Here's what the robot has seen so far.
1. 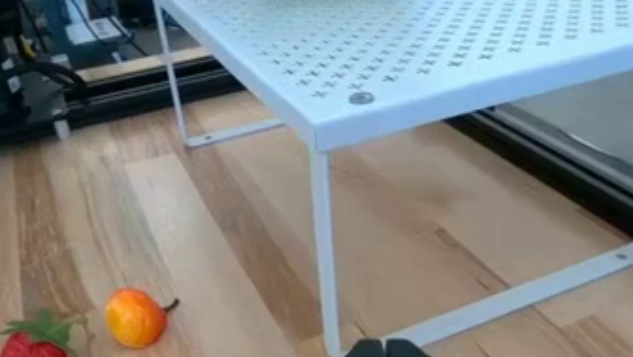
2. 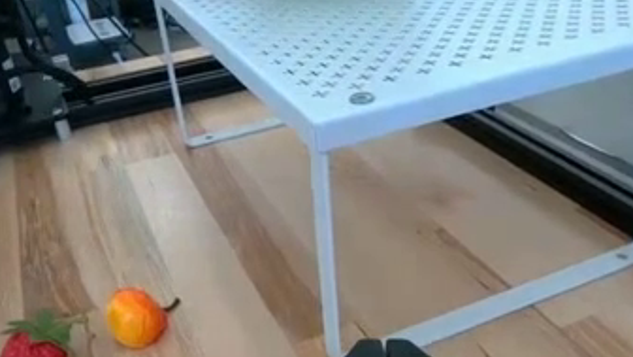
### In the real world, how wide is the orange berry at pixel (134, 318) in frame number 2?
I'd estimate 33 mm.

